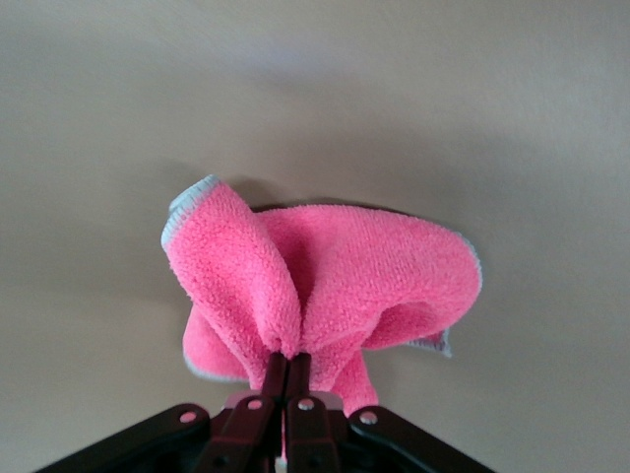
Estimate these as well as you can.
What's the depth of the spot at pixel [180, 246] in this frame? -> It's roughly 140 mm from the lens.
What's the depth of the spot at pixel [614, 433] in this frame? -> It's roughly 254 mm from the lens.
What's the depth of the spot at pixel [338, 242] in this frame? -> It's roughly 162 mm from the lens.
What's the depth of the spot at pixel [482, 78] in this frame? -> It's roughly 175 mm from the lens.
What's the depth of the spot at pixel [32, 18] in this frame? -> It's roughly 167 mm from the lens.
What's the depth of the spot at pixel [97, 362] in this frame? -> It's roughly 236 mm from the lens.
